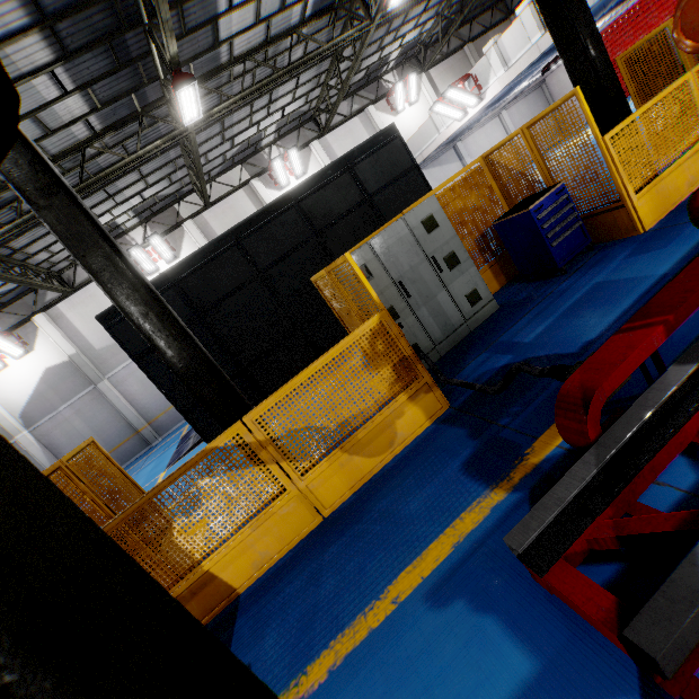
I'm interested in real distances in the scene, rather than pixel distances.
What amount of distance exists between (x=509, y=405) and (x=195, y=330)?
831 cm

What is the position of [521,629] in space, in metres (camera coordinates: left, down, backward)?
(-0.98, 1.60, -2.05)

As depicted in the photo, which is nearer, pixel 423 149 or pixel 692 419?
pixel 692 419

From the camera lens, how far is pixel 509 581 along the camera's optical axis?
2.31 m

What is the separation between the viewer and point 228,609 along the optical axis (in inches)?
148

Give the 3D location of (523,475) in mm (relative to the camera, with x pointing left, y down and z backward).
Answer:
(-1422, 1029, -2948)

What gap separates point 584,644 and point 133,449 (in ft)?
67.4

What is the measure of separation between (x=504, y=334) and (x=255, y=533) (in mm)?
4197

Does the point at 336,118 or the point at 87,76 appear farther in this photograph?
the point at 336,118

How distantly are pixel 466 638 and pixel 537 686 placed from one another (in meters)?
0.45

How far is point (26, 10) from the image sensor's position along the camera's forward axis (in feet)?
22.0

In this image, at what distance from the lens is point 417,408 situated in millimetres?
4391

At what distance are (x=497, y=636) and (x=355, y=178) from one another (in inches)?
431

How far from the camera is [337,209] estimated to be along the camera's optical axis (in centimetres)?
1065

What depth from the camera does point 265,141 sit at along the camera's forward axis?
1890cm

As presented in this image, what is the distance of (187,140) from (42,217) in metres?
10.8

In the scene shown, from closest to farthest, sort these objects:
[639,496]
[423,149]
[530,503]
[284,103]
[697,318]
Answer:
[639,496], [530,503], [697,318], [284,103], [423,149]

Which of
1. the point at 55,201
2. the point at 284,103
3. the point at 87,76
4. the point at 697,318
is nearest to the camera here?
the point at 697,318

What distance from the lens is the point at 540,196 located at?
5596mm

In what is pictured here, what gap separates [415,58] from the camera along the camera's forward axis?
21466 mm

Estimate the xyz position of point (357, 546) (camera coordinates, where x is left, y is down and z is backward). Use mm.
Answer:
(-80, 1865, -3396)

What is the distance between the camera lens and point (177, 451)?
12.8 m

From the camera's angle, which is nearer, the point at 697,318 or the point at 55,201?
the point at 697,318
